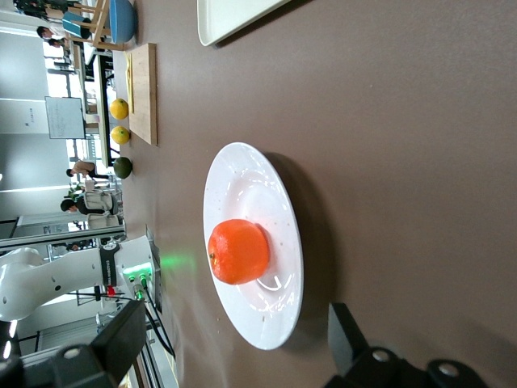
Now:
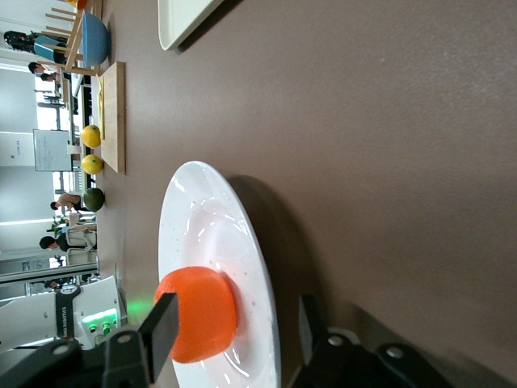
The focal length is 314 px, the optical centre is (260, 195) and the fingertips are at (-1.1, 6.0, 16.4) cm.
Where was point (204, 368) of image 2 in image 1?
[242, 292]
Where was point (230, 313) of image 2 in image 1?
[264, 251]
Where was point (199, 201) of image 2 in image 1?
[239, 171]
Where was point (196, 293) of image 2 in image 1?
[240, 237]
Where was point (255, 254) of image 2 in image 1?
[286, 209]
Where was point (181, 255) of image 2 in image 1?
[222, 213]
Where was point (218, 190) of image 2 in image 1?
[257, 163]
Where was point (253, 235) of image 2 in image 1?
[286, 196]
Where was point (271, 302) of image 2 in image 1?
[297, 241]
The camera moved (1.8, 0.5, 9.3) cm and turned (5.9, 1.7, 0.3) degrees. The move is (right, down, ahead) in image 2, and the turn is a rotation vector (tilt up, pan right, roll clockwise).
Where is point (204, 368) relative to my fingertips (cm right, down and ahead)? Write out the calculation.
In image 1: (242, 292)
Lens distortion: small
With the camera's turn undone = (242, 292) rotated by (-5.9, -1.7, -0.3) degrees = (232, 329)
Disparity in y = 329 - 368 = -39 px
Pixels from centre = 329 - 195 = 134 px
Depth = (focal length × move down - pixels from centre × move ahead) / disparity = (314 × 0.5 - 134 × 9.3) / (-39) = (157 - 1246.2) / (-39) = -1089.2 / (-39) = 27.9 cm
Right of the camera = (x - centre x) × depth / focal length = (204 - 260) × 27.9 / 314 = -5.0 cm
Down from the camera = (y - centre y) × depth / focal length = (368 - 195) × 27.9 / 314 = 15.4 cm
Offset = (right, down, depth) - fingertips = (-5.0, 15.4, 27.9) - (-1.1, 6.0, 16.4) = (-3.9, 9.4, 11.5) cm
Between the fingers? no
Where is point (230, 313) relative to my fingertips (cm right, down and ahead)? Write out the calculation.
In image 1: (264, 251)
Lens distortion: small
With the camera's turn undone = (264, 251) rotated by (-5.9, -1.7, -0.3) degrees = (255, 285)
Disparity in y = 285 - 313 = -28 px
Pixels from centre = 285 - 195 = 90 px
Depth = (focal length × move down - pixels from centre × move ahead) / disparity = (314 × 0.5 - 90 × 9.3) / (-28) = (157 - 837) / (-28) = -680 / (-28) = 24.3 cm
Right of the camera = (x - centre x) × depth / focal length = (230 - 260) × 24.3 / 314 = -2.3 cm
Down from the camera = (y - centre y) × depth / focal length = (313 - 195) × 24.3 / 314 = 9.1 cm
Offset = (right, down, depth) - fingertips = (-2.3, 9.1, 24.3) - (-1.1, 6.0, 16.4) = (-1.2, 3.1, 7.9) cm
Between the fingers? no
